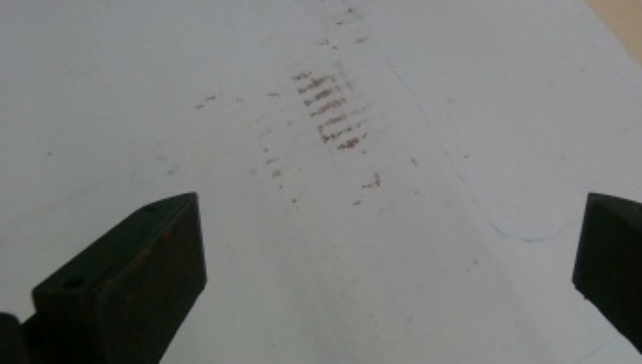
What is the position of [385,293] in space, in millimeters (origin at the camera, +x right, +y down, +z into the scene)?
(40, 69, 248)

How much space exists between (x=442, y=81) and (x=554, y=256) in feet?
0.50

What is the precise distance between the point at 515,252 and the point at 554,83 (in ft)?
0.50

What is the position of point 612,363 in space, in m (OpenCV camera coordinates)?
(0.179, 0.112, 0.236)

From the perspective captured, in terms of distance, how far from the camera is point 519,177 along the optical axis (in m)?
0.28

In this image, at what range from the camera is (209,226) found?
0.860ft

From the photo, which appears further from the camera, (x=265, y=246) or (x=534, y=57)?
(x=534, y=57)

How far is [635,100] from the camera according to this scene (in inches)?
12.37

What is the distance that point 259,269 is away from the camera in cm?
25.2

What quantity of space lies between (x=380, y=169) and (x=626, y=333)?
0.685 ft

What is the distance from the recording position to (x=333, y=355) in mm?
234

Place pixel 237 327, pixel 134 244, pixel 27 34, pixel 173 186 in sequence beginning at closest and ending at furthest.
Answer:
pixel 134 244 < pixel 237 327 < pixel 173 186 < pixel 27 34

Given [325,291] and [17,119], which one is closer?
[325,291]

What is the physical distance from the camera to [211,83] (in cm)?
30.4

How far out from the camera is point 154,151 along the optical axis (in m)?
0.28

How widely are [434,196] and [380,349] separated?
0.11 m

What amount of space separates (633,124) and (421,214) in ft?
0.64

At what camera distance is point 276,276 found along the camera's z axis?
25.1 centimetres

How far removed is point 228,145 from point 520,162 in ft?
0.69

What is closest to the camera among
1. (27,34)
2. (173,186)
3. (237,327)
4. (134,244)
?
(134,244)

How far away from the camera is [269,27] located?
1.071 ft

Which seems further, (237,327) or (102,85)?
(102,85)

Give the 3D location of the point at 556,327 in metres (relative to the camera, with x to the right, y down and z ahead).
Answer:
(0.147, 0.091, 0.243)
